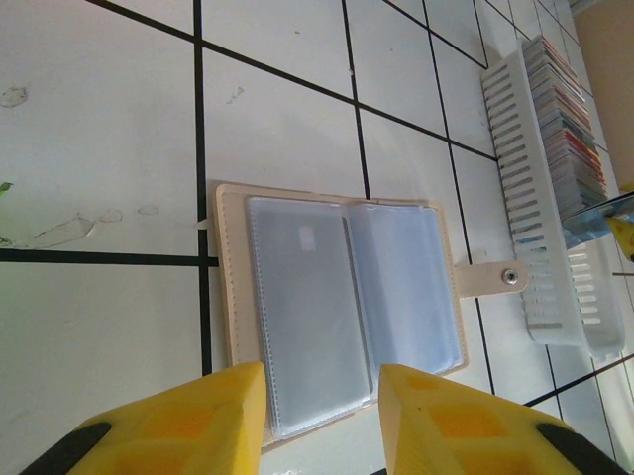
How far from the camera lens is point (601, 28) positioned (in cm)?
69.4

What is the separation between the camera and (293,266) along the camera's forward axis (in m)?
0.169

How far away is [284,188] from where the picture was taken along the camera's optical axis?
18.6 cm

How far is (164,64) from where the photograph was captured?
0.160 metres

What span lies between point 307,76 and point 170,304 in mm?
142

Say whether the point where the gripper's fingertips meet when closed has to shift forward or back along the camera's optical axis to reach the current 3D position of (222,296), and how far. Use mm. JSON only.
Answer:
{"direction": "forward", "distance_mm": 57}

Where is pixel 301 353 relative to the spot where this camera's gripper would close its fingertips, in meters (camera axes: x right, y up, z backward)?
(-0.007, -0.013, -0.069)

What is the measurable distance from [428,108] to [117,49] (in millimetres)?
213

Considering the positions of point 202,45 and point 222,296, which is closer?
point 222,296

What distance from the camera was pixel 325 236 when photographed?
0.185m

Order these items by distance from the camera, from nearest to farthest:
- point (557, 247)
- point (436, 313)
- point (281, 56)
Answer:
point (281, 56) < point (436, 313) < point (557, 247)

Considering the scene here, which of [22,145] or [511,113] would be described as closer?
[22,145]

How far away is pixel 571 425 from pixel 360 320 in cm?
26.1

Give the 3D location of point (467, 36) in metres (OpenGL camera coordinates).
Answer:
(0.144, 0.193, -0.367)

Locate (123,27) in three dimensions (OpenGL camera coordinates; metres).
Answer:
(-0.075, 0.084, -0.152)

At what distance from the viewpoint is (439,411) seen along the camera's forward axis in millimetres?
69

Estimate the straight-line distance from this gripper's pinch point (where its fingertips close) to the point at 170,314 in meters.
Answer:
0.071

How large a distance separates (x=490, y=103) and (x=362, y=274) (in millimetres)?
252

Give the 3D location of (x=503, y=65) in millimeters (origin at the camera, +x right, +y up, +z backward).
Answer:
(166, 153, -341)

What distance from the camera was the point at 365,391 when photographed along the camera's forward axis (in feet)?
0.592

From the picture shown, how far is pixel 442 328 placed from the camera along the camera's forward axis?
0.746 ft

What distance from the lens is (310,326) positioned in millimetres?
168

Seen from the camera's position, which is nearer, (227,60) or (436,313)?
(227,60)

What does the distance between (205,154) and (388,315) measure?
0.387ft

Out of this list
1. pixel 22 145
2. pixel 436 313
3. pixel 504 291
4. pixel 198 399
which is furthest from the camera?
pixel 504 291

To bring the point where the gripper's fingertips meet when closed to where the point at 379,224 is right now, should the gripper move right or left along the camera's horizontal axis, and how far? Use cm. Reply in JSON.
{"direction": "right", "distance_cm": 3.3}

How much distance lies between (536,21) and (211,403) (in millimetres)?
652
